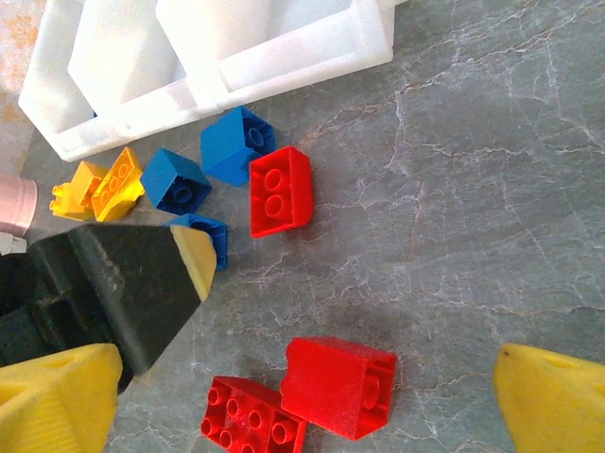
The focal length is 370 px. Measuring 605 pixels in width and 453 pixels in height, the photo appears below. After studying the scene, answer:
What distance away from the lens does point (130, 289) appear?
13.8 centimetres

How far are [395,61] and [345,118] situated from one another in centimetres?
4.2

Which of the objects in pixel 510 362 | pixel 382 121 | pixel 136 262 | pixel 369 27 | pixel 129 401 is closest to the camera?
pixel 510 362

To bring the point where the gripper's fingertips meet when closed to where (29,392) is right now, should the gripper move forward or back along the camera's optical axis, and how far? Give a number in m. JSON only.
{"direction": "back", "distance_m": 0.027}

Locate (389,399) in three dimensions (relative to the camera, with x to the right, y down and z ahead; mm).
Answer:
(38, 80, 167)

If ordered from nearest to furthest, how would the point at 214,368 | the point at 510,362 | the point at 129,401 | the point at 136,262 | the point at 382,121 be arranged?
the point at 510,362 < the point at 136,262 < the point at 382,121 < the point at 214,368 < the point at 129,401

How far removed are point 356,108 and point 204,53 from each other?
10.0cm

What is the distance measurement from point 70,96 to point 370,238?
36.7 cm

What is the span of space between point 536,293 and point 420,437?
0.078m

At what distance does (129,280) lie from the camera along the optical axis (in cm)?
13.8

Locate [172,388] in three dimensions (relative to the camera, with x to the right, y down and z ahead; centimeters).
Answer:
(-9.3, 11.4, 25.4)

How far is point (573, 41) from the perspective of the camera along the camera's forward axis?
158mm

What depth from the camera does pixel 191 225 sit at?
23.7 cm

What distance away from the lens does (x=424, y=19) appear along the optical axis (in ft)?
0.667

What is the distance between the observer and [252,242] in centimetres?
24.1

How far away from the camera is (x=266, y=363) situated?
213mm

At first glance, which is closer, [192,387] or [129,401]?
[192,387]

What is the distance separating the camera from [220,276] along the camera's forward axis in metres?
0.251

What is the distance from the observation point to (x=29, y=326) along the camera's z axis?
0.129 meters

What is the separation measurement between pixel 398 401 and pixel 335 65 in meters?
0.168

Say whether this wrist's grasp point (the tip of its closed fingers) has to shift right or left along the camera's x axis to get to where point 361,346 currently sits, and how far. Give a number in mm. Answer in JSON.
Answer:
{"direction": "right", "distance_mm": 26}

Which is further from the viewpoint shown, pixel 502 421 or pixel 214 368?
pixel 214 368

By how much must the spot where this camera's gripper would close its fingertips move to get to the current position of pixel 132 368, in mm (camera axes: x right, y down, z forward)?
(-65, 19, 43)

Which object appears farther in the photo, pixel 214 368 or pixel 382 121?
pixel 214 368

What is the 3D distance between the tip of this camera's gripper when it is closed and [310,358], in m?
0.072

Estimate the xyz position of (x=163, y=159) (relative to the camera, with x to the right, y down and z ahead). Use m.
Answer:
(-0.104, -0.046, 0.268)

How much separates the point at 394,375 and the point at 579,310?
7.9 cm
